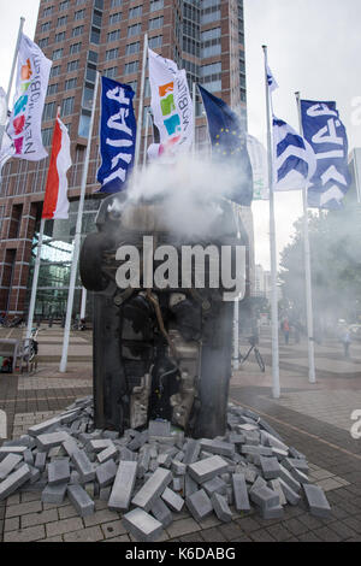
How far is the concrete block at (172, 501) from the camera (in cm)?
248.4
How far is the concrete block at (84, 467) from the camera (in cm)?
273.3
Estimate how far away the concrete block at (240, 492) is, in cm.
258.0
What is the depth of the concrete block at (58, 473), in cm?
267.6
